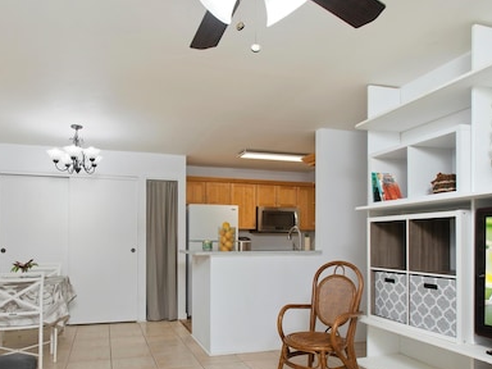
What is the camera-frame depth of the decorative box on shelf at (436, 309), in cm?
234.0
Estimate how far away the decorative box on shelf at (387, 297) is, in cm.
272.1
